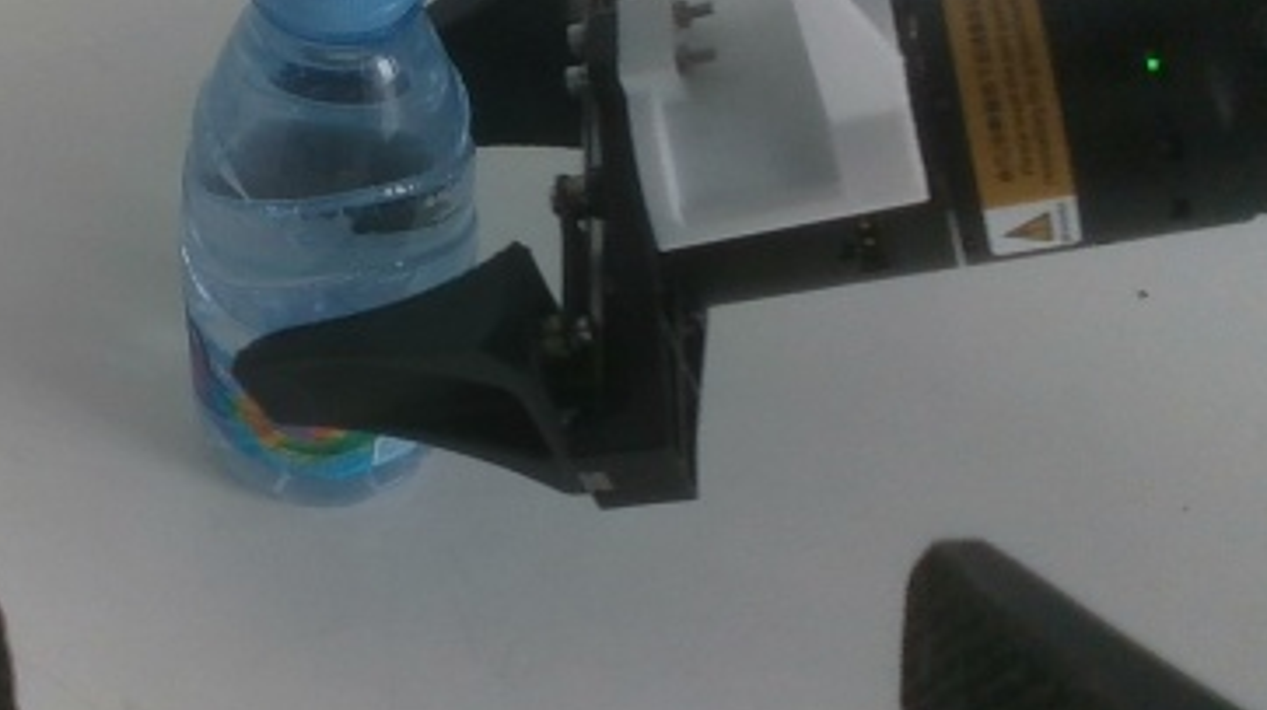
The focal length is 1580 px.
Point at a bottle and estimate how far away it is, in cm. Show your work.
Position in the image: (330, 166)
Edge pixels: (183, 180), (474, 180)
Size in the image = 474 − 183 = 291 px
Physical size ≈ 5.8 cm
Distance from the camera = focal length × physical size ÷ size in the image = 1580 × 5.8 ÷ 291 = 31.5 cm
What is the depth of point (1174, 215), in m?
0.270
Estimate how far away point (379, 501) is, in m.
0.385
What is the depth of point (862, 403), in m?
0.412
